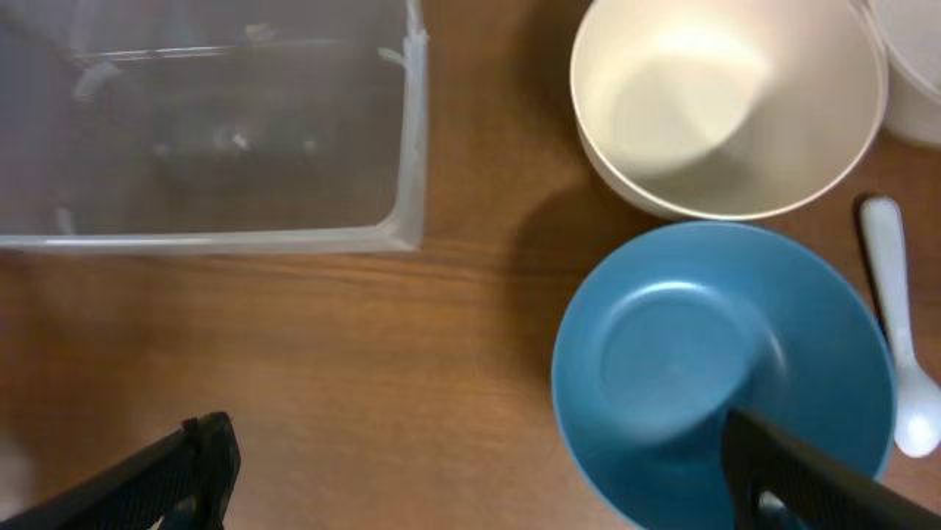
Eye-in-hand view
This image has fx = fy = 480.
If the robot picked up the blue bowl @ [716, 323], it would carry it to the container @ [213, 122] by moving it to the left in the frame.
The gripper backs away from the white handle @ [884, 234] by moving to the left.
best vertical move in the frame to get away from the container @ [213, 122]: down
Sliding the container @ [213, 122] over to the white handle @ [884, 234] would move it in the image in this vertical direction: down.
